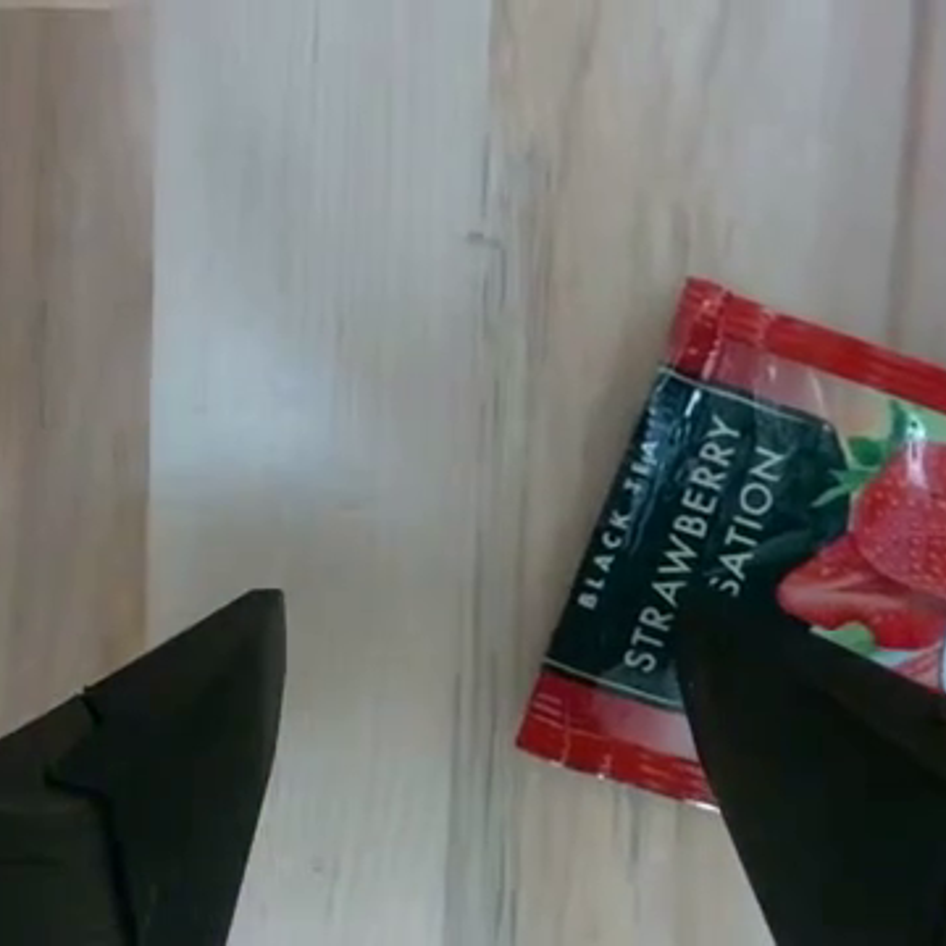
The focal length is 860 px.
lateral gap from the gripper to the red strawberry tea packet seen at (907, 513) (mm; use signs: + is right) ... 55
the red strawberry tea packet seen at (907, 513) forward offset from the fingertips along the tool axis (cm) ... 0.6
